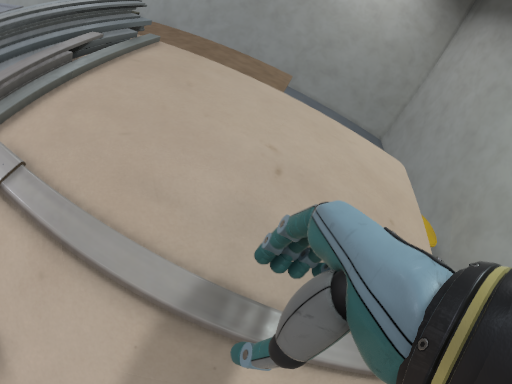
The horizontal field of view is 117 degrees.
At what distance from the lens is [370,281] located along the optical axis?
0.243 ft

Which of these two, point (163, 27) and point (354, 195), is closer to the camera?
point (354, 195)

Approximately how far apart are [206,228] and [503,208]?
1780 millimetres

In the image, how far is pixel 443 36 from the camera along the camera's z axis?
2.105m

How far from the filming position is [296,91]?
3182 millimetres

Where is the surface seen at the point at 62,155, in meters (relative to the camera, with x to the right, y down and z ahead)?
(-0.260, -0.049, 0.265)

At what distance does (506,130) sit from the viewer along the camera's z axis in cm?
113.2

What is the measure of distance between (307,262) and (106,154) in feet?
0.942

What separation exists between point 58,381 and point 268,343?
187 mm

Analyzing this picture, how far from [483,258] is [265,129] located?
1.590m

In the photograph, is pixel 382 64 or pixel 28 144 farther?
pixel 382 64

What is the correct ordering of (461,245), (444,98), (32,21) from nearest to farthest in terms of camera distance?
(32,21)
(461,245)
(444,98)

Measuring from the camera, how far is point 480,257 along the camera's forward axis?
108.4cm

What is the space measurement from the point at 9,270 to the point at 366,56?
3.485m

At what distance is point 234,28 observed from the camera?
2.840m

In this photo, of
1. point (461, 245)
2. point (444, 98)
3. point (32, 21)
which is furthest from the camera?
point (444, 98)

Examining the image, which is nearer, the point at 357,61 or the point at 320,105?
the point at 357,61

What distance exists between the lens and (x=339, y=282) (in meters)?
0.089

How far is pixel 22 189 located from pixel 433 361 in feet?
1.123

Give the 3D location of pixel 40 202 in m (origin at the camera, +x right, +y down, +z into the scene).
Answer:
(-0.229, 0.011, 0.197)

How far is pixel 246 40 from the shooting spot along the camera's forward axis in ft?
9.574

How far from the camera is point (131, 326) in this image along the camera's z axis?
18.3 cm

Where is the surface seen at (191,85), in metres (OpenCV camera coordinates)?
(-0.144, -0.237, 0.511)
